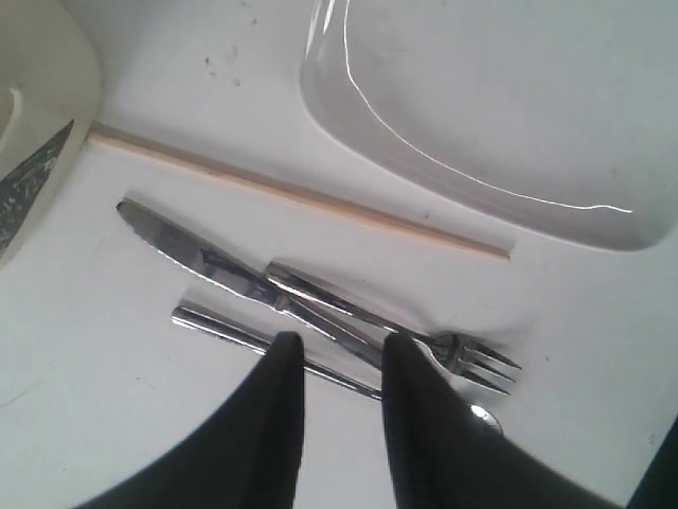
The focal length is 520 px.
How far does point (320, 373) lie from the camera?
29.8cm

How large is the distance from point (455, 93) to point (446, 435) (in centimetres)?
24.3

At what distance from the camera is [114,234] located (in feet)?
0.921

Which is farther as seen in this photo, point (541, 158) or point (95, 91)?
point (541, 158)

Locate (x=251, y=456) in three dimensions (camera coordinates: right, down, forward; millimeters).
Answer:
(-14, 36, 84)

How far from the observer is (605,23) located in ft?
0.982

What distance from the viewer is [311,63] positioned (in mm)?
284

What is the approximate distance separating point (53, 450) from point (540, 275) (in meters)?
0.290

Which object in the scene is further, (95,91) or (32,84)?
(95,91)

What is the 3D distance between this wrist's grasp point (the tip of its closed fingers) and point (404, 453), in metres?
0.021

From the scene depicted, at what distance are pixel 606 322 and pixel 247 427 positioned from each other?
29.2 centimetres

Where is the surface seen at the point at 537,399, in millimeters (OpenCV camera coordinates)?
(120, 100, 314)

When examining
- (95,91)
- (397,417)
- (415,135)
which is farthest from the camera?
(415,135)

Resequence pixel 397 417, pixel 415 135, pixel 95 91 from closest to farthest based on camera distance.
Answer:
pixel 397 417 < pixel 95 91 < pixel 415 135

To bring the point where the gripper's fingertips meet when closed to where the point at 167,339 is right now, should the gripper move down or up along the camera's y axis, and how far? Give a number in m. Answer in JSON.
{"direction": "down", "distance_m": 0.028}

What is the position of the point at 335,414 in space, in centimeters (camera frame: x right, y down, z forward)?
(-0.1, 10.5, 30.1)

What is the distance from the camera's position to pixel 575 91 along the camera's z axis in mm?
301

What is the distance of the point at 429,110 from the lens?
0.293 m

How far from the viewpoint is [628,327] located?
0.318 metres

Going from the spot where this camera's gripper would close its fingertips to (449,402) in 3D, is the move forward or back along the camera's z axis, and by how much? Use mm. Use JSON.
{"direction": "back", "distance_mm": 32}

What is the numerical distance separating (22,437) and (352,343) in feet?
0.604

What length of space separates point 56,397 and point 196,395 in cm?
7.3

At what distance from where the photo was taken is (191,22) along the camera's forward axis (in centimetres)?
27.6

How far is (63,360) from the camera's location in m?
0.282

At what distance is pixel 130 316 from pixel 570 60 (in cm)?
28.4

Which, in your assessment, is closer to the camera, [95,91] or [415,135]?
[95,91]

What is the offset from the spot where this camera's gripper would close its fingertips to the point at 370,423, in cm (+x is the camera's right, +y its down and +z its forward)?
(1.7, 8.0, 18.4)
